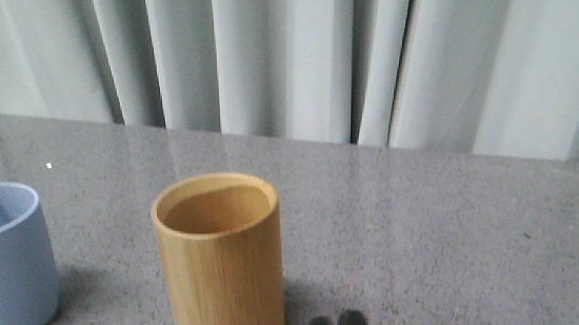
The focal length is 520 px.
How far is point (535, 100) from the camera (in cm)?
66.7
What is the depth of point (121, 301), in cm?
44.3
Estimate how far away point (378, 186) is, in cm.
61.8
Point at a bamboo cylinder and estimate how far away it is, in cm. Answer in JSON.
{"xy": [221, 273], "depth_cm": 31.6}
